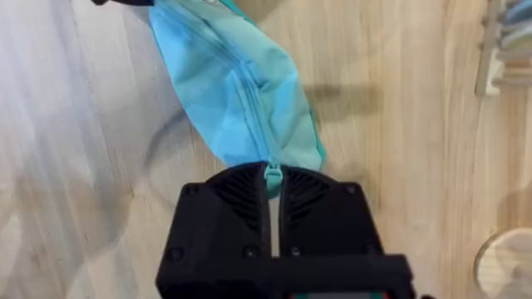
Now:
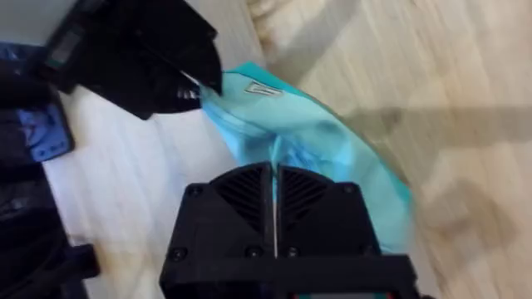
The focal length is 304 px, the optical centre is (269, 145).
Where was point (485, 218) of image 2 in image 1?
[373, 180]
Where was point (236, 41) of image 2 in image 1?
out of view
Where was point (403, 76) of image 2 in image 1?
[340, 50]
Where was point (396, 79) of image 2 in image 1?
[334, 51]
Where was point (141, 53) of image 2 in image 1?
out of view
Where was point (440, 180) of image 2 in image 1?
[349, 146]
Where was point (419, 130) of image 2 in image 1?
[342, 101]
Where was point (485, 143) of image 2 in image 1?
[387, 120]
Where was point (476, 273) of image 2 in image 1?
hidden
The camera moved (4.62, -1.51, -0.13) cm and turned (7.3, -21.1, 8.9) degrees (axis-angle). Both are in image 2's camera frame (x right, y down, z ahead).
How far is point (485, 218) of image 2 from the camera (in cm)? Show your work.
Match in image 1: (373, 180)
Lens distortion: small
With the camera's turn undone = (373, 180) rotated by (-7.3, 21.1, -8.9) degrees = (538, 202)
Disparity in x = 538 - 485 = 53 px
Pixels from centre = 538 - 269 = 269 px
Depth = (focal length * move right - pixels from centre * move ahead) / disparity = (304 * 4.62 - 269 * (-0.13)) / 53 = (1404.48 - (-34.97)) / 53 = 1439.45 / 53 = 27.2 cm
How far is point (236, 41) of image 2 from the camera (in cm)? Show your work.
Match in image 1: out of view, so can't triangulate
Estimated depth: about 32.6 cm
